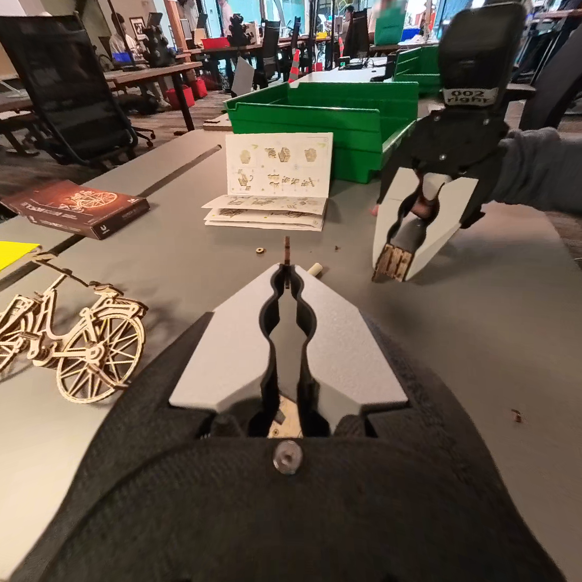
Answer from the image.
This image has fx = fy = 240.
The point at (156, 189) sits 17.2 in from the camera.
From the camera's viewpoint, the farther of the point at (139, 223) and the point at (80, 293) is the point at (139, 223).
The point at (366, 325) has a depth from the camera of 3.5 in.
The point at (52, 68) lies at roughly 52.9 in from the camera.
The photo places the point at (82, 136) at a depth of 61.8 in.
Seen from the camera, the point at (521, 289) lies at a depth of 9.0 in.
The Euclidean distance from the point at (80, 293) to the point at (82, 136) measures 78.1 in.
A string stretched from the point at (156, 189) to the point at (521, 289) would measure 21.0 in.
